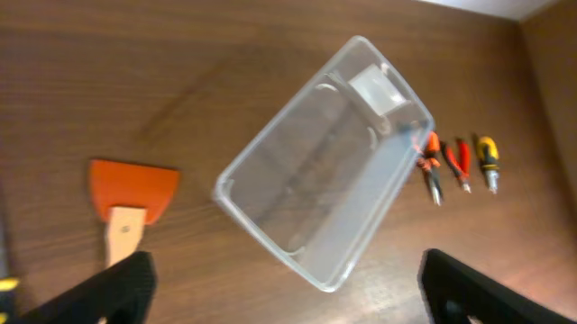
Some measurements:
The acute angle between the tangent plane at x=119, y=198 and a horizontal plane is 8 deg.
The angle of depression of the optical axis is 63 deg.
